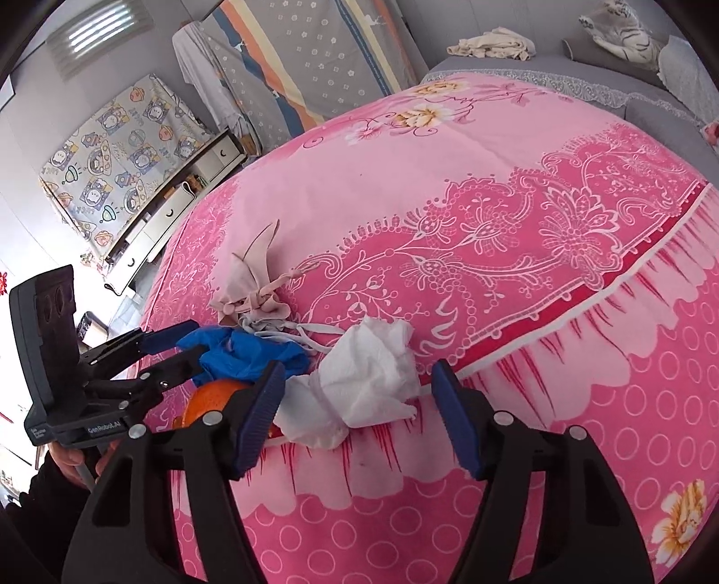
Looking at this photo, what's the depth of the spot at pixel (258, 514)?
A) 211 millimetres
B) 105 millimetres
C) 427 millimetres
B
Pick the nearer of the spot at pixel (179, 162) and the spot at pixel (334, 331).
A) the spot at pixel (179, 162)
B) the spot at pixel (334, 331)
B
Which has the lower depth value, the spot at pixel (325, 382) or the spot at pixel (487, 205)?
A) the spot at pixel (325, 382)
B) the spot at pixel (487, 205)
A
At what distance from the camera does the spot at pixel (306, 480) appear?
A) 69 millimetres
B) 113 millimetres
B
Depth to the spot at pixel (583, 318), please.
A) 24 millimetres
B) 107 millimetres
C) 39 millimetres
D) 65 millimetres
B
